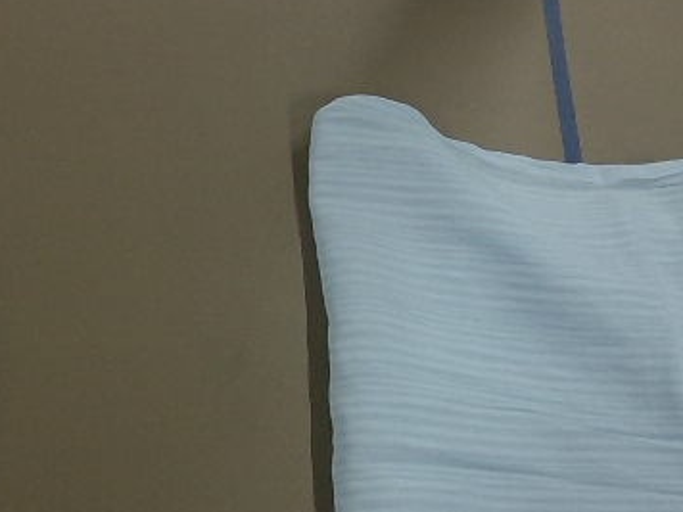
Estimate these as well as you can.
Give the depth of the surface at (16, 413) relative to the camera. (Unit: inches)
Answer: Approximately 12.5 in.
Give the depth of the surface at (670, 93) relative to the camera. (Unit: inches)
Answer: Approximately 19.8 in.
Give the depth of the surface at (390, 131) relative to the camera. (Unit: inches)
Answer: Approximately 16.8 in.
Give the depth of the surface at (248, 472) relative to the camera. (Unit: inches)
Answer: Approximately 13.3 in.
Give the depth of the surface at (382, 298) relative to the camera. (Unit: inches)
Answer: Approximately 15.1 in.
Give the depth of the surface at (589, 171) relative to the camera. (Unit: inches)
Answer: Approximately 18.2 in.
